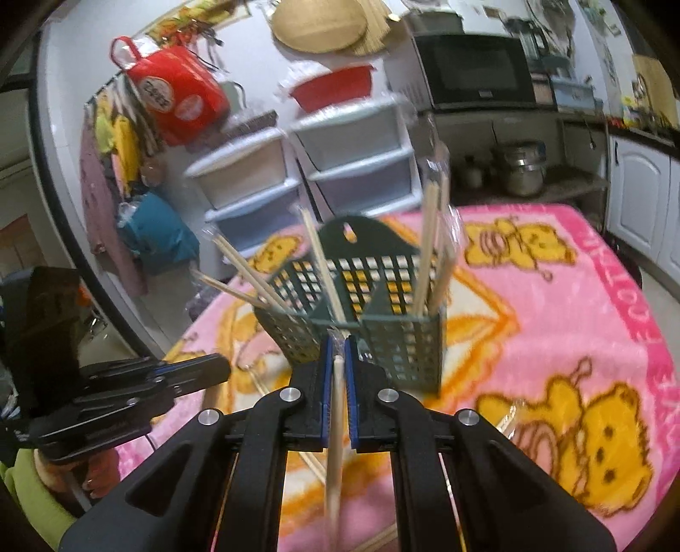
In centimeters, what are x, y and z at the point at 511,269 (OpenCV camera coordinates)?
(26.0, -1.4, 32.9)

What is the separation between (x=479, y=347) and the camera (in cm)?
24.9

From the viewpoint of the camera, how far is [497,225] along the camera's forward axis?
0.440m

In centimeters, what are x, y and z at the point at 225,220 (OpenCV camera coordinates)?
(-36.3, -19.2, 77.7)

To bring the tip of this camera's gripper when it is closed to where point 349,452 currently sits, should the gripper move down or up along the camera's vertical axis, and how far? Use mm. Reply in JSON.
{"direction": "down", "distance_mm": 123}

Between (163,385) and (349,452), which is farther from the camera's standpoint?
(349,452)

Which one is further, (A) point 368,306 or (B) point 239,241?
(B) point 239,241

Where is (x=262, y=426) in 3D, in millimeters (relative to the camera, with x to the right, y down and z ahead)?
(-21, 41, 63)

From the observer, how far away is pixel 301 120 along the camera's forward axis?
2.053 feet

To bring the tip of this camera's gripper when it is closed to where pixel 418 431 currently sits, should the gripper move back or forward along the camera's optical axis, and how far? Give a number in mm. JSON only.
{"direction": "back", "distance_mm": 67}

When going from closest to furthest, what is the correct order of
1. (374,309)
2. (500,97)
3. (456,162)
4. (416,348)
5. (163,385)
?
(163,385) → (416,348) → (374,309) → (500,97) → (456,162)

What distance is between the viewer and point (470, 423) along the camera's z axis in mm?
62

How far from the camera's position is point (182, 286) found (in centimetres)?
112.6

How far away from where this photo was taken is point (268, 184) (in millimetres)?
748

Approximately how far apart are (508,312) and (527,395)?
0.387 feet

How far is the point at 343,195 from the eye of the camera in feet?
2.577

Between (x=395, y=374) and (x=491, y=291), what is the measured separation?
189 mm

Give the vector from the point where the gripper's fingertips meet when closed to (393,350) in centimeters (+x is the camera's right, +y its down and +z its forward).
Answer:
(4.6, 2.3, 8.0)

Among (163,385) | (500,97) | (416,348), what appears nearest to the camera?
(163,385)

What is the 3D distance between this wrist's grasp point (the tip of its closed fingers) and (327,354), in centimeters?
2.6

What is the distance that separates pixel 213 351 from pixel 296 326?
237 millimetres

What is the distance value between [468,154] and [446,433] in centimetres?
123.8

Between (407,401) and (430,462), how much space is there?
26mm

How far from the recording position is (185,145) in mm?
837

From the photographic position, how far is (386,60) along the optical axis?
75.1 cm

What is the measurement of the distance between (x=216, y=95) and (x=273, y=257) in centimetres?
66.5

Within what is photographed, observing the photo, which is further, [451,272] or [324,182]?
[324,182]
